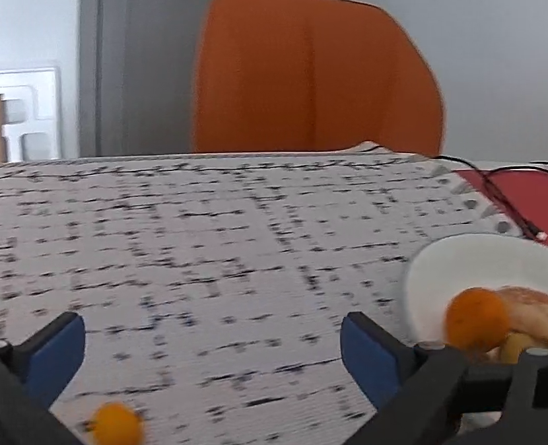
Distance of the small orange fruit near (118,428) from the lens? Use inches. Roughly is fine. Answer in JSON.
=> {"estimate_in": 8}
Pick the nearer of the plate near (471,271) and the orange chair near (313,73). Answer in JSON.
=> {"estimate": "plate"}
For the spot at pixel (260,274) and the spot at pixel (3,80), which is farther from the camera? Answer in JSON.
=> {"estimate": "spot at pixel (3,80)"}
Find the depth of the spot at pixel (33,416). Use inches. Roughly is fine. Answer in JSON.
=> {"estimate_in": 3}
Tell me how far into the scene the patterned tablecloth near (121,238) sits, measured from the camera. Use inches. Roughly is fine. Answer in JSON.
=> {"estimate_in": 13}
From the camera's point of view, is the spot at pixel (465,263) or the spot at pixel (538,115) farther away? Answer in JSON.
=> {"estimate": "spot at pixel (538,115)"}
